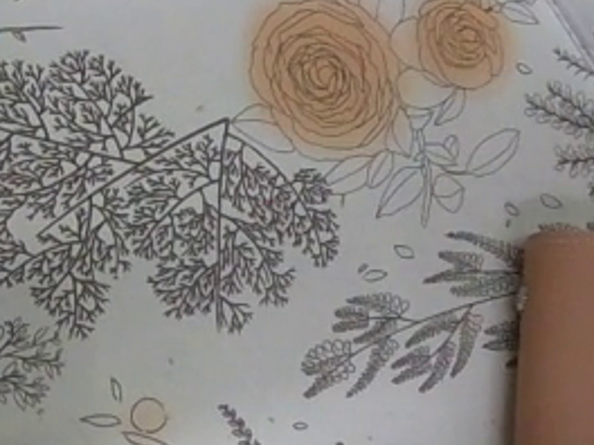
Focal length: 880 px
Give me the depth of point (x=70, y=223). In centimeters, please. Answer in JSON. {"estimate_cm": 18.2}
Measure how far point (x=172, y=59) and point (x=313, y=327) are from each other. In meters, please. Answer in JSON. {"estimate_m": 0.068}
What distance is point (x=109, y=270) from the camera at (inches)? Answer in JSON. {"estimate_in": 7.2}
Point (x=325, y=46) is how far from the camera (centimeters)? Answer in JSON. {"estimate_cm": 21.5}
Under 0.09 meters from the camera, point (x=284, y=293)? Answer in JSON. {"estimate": false}
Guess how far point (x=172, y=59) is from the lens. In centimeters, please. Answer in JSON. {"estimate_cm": 19.8}
